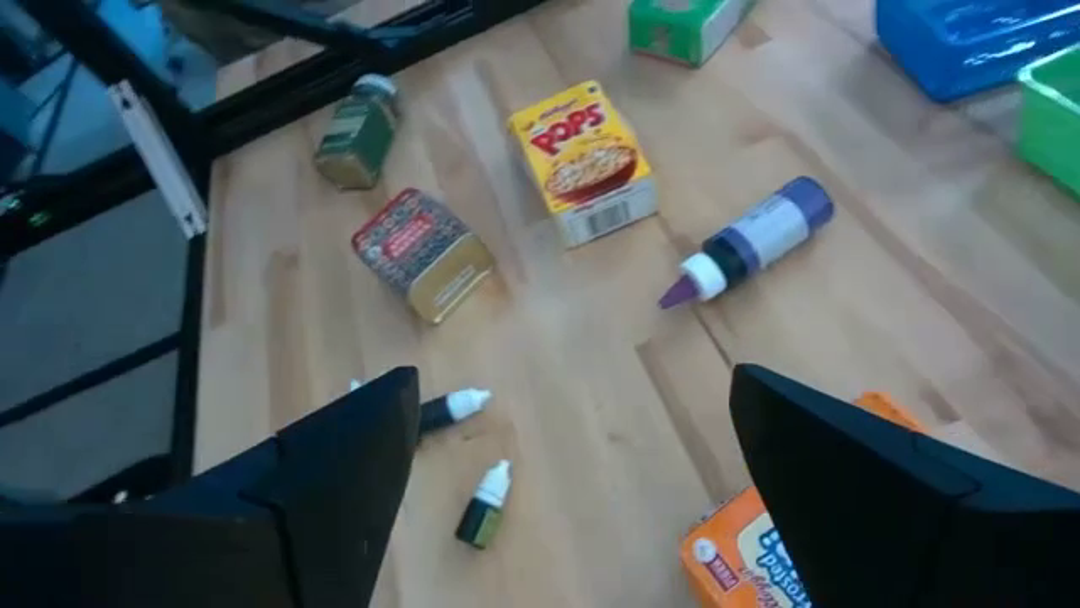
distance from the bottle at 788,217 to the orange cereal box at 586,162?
Approx. 5.3in
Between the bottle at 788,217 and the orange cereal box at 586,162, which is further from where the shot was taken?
The orange cereal box
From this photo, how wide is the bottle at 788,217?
Approx. 1.3in
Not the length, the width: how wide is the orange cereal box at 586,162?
Approx. 2.9in
